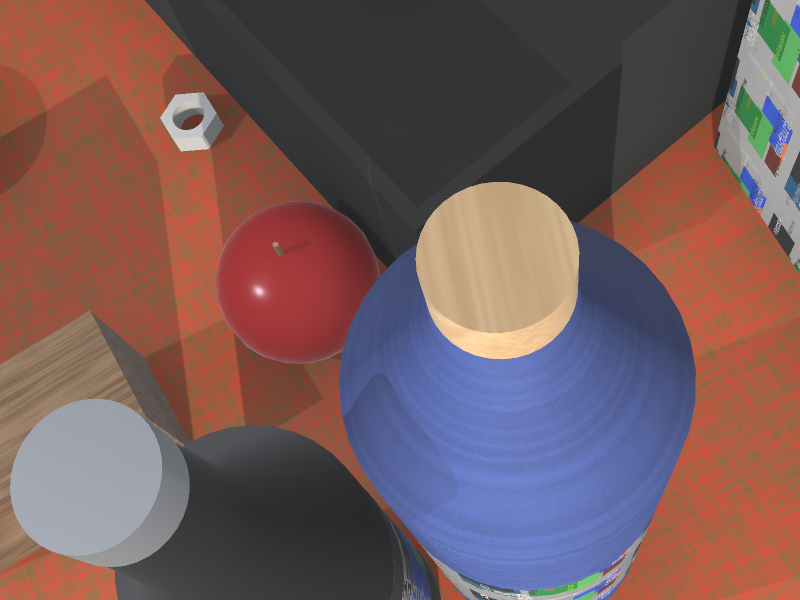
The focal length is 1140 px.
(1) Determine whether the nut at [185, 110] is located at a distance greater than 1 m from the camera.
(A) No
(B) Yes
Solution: (A) No
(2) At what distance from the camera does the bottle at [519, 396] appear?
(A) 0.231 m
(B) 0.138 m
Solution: (A) 0.231 m
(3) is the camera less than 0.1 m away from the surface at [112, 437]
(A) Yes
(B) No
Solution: (B) No
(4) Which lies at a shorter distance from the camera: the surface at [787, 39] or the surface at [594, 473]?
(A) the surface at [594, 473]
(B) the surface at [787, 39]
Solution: (A) the surface at [594, 473]
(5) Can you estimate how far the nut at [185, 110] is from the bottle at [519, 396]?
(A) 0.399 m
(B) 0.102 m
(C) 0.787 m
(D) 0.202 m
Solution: (A) 0.399 m
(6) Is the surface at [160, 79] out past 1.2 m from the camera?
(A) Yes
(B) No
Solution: (B) No
